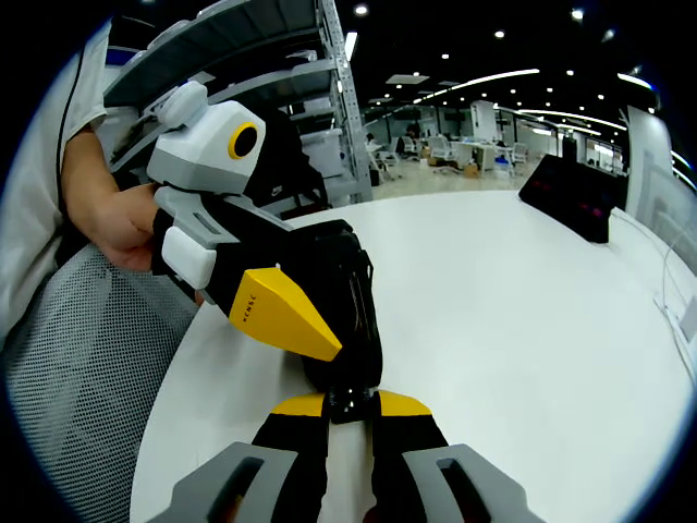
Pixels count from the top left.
Q: For this image, determine the depth of the small dark hook @ (x=349, y=400).
(1) 3.8 centimeters (2) 11.0 centimeters (3) 6.5 centimeters
A: (2)
Q: What's the camera's distance to point (x=317, y=119)?
(1) 169.9 centimeters (2) 328.7 centimeters
A: (1)
Q: Tell me the distance from the viewpoint to point (x=418, y=411).
(1) 8.3 centimeters (2) 5.1 centimeters
A: (1)
Q: From the camera's viewpoint, is point (x=545, y=295) closer in than point (x=303, y=412)?
(1) No (2) Yes
A: (1)
Q: point (x=185, y=420) further from lens than point (x=365, y=209)
(1) Yes (2) No
A: (2)
